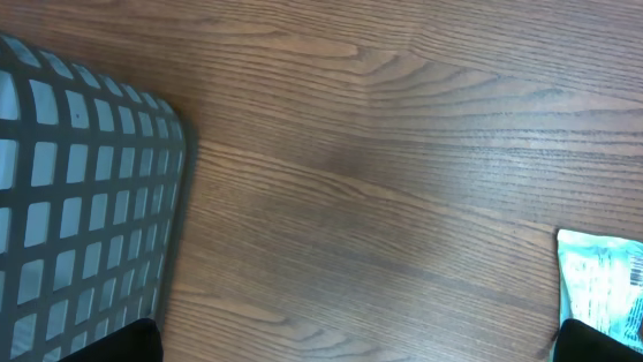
How much further along its pointing direction must the tool tip go to reach the level of the teal packet, in centimetres? Tell me briefly. -> Estimated 20.7 centimetres.
Left or right: where is the teal packet relative to the jaws? Tell me briefly. -> Looks like right.
